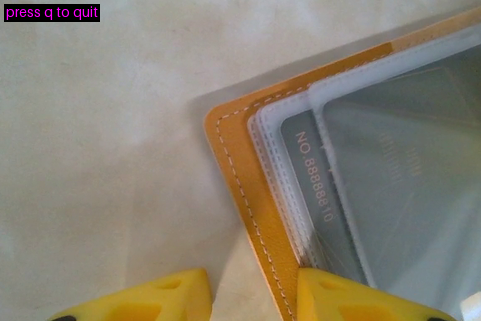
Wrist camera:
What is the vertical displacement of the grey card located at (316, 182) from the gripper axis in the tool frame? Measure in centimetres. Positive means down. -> -2.7
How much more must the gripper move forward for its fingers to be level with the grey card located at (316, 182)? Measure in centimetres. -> 1.1
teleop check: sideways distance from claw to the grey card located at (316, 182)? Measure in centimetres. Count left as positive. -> -1.8
